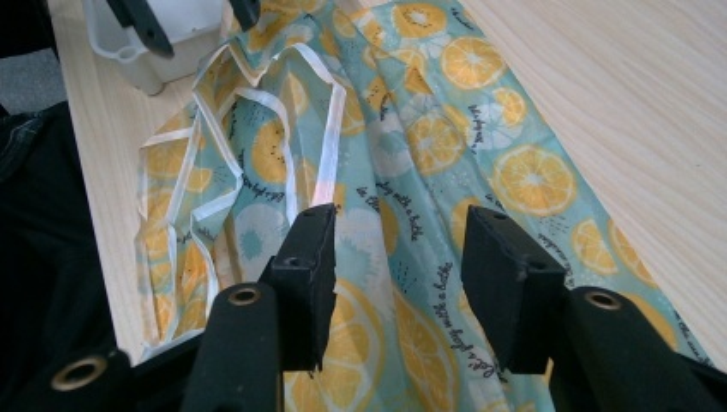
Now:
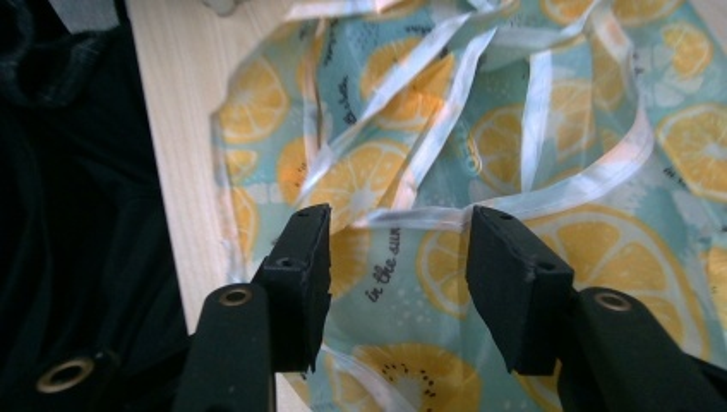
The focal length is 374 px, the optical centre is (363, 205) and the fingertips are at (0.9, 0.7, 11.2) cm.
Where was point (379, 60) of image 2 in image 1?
[265, 134]
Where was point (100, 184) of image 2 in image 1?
[40, 252]
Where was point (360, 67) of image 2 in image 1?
[253, 141]
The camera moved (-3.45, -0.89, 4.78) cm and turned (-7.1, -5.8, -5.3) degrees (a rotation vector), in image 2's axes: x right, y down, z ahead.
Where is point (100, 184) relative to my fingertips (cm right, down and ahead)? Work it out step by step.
Same point in image 1: (40, 252)
Lens distortion: small
Without the rotation = (40, 252) rotated by (7.1, 5.8, 5.3) degrees = (101, 178)
Parallax in y = 178 − 184 = -6 px, too small to triangulate
Estimated depth ≈ 27.7 cm
Right of the camera ≈ -19.7 cm
Down from the camera ≈ -1.6 cm
Offset = (right, down, depth) − fingertips = (-19.7, -1.6, 27.7) − (0.9, 0.7, 11.2) = (-20.6, -2.3, 16.5) cm
Between the fingers? no
